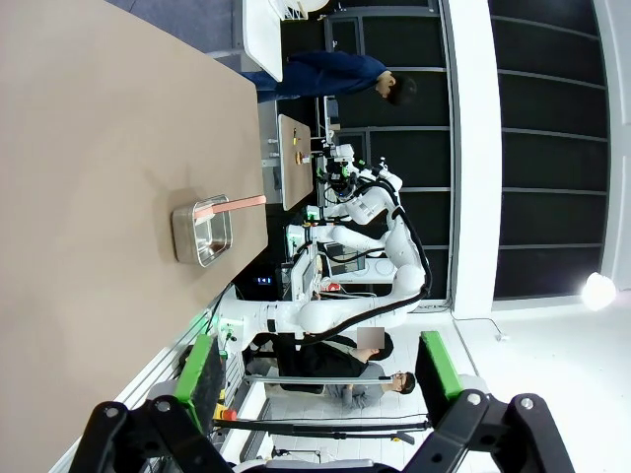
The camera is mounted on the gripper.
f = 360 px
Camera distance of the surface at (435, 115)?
approximately 3.98 m
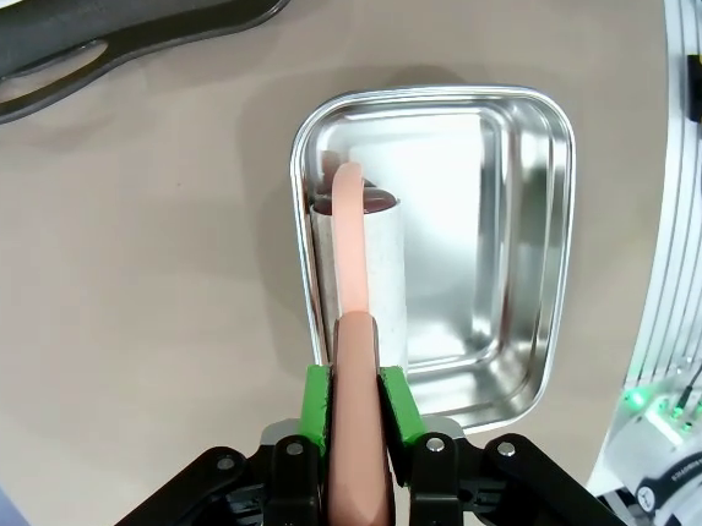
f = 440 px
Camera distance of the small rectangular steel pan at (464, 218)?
approximately 0.25 m
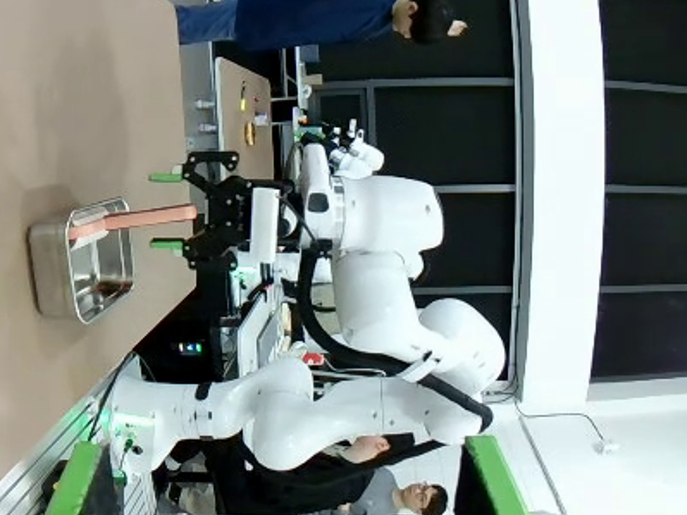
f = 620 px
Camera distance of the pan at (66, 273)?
approximately 0.61 m
